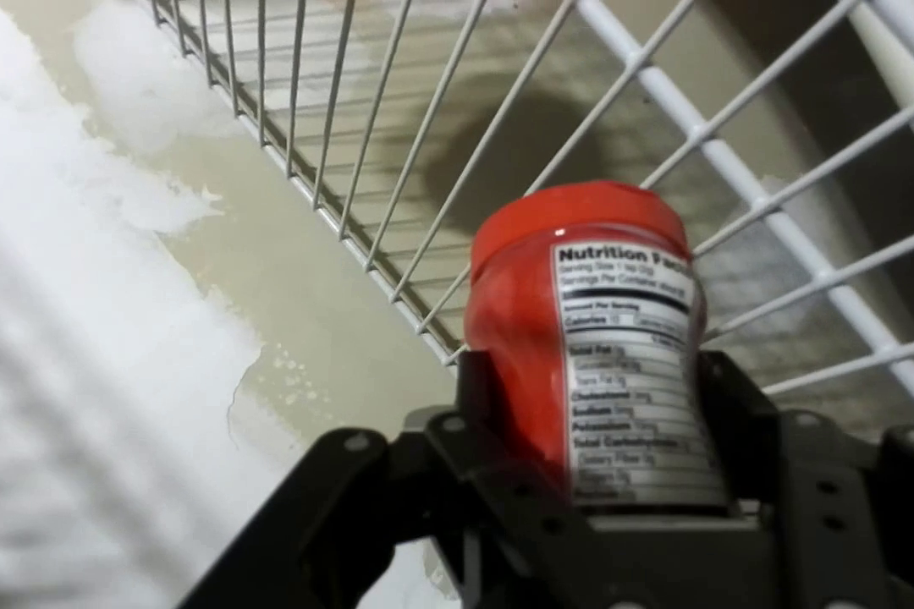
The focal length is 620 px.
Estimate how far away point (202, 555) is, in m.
0.326
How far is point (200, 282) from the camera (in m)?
0.373
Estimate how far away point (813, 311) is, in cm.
53.4
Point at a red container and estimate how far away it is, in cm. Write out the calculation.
Position in the image: (584, 309)
Edges: (494, 365), (698, 339)
Size in pixels = √((698 - 494)² + (365 - 339)²) = 206 px
Actual size ≈ 4.9 cm
Distance from the camera = focal length · actual size / size in pixels = 620 · 4.9 / 206 = 14.7 cm
